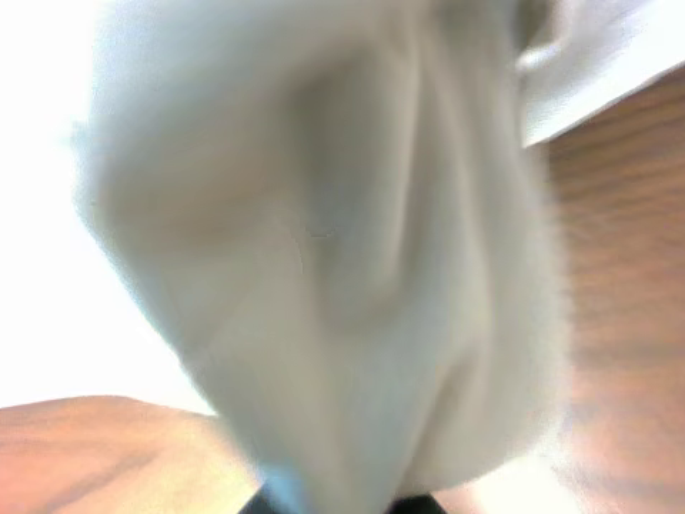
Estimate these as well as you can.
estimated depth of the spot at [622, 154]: 122 mm
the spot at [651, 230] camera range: 128 mm
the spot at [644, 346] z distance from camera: 143 mm
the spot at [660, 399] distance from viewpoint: 150 mm
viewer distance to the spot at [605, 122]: 120 mm
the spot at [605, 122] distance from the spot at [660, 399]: 93 mm
